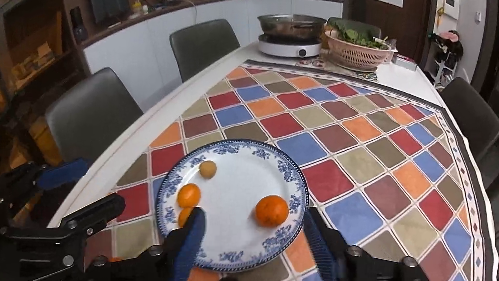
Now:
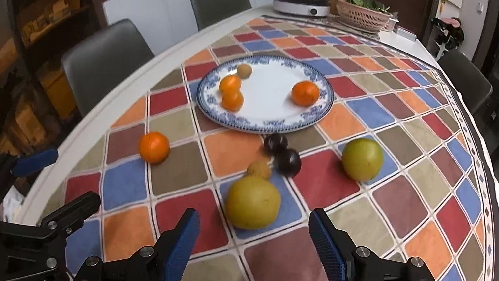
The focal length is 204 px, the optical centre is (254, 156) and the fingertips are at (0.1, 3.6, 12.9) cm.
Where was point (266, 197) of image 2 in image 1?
out of view
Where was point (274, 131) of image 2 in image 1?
[229, 270]
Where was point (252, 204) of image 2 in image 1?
out of view
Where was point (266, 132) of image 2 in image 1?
[221, 270]
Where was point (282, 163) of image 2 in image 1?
out of view
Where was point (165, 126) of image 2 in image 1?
[129, 240]
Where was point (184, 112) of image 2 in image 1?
[145, 224]
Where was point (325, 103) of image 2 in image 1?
[295, 221]
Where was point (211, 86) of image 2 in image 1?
[172, 192]
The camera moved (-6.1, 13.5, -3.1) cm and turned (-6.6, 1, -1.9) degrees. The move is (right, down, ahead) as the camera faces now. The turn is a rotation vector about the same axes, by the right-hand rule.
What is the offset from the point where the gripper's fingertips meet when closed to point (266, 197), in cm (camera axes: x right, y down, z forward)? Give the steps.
In image 1: out of view, so can't triangulate
Depth: about 16.3 cm
Right of the camera = (x - centre x) * depth / focal length = (266 - 254) * 16.3 / 204 = 1.0 cm
Down from the camera = (y - centre y) * depth / focal length = (197 - 156) * 16.3 / 204 = 3.3 cm
From the fingertips = (right, down, depth) - fingertips = (1.0, 3.3, 16.3) - (0.1, 3.6, 12.9) = (0.9, -0.3, 3.4) cm
Would closing now pinch that exact spot? no
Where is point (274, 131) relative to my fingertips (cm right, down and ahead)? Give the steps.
In image 1: (229, 270)
Lens distortion: too large to triangulate
Depth: about 24.9 cm
Right of the camera = (x - centre x) * depth / focal length = (274 - 254) * 24.9 / 204 = 2.4 cm
Down from the camera = (y - centre y) * depth / focal length = (131 - 156) * 24.9 / 204 = -3.1 cm
From the fingertips = (right, down, depth) - fingertips = (2.4, -3.1, 24.9) - (0.1, 3.6, 12.9) = (2.3, -6.7, 12.0) cm
Would closing now pinch that exact spot? no
